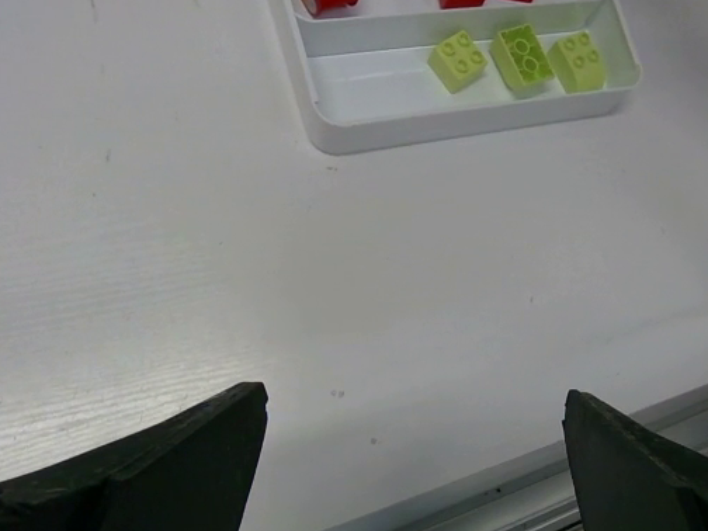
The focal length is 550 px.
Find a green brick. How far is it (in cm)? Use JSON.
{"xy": [457, 59], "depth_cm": 40.9}
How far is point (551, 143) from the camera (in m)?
0.452
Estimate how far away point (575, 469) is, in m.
0.137
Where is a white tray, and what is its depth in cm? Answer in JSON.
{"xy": [367, 87], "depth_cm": 40.7}
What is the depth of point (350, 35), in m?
0.391
